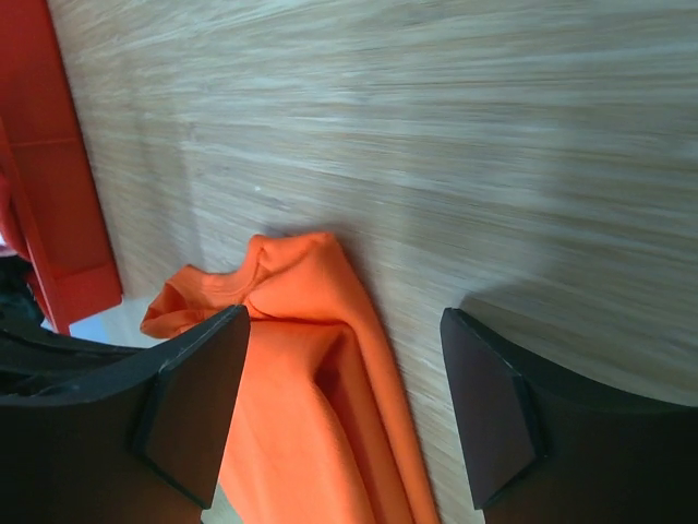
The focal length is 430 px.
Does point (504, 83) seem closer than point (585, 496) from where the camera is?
No

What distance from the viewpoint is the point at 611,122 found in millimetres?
99

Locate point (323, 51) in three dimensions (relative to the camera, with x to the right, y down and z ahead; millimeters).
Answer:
(-10, -78, 159)

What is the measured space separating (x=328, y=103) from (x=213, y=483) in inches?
5.28

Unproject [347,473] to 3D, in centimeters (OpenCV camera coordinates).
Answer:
(-0.1, 8.6, 17.3)

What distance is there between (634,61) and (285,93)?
0.13 m

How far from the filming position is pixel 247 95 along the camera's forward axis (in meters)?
0.20

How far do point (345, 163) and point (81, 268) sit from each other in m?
0.43

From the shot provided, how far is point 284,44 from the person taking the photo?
17.4 centimetres

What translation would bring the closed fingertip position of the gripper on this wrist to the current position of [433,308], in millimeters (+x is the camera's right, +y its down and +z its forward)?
(33, -1, 8)

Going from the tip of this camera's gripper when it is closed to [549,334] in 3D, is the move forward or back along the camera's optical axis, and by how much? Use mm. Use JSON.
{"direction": "back", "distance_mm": 23}

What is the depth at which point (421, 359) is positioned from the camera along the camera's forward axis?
17.0 cm

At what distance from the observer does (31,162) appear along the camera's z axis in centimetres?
41.1

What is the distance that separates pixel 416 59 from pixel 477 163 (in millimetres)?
38

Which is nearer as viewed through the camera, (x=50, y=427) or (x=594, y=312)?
(x=50, y=427)

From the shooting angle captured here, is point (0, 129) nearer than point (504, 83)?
No

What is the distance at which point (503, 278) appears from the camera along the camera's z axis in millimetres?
132

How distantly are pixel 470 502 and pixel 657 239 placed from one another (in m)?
0.13

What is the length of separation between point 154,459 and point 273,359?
112mm

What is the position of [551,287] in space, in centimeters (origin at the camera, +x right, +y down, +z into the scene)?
(5.7, 0.7, 12.2)

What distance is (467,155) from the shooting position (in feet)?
0.42

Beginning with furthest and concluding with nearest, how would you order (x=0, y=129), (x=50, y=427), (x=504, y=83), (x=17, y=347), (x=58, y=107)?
(x=58, y=107)
(x=0, y=129)
(x=17, y=347)
(x=504, y=83)
(x=50, y=427)

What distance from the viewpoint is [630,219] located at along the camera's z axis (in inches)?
4.01

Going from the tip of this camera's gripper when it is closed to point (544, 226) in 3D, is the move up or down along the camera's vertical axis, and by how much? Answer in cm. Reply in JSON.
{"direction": "up", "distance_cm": 2.8}

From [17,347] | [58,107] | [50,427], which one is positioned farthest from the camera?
[58,107]

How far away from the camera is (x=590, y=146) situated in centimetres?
10.3

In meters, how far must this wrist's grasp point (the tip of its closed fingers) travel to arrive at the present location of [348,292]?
0.02
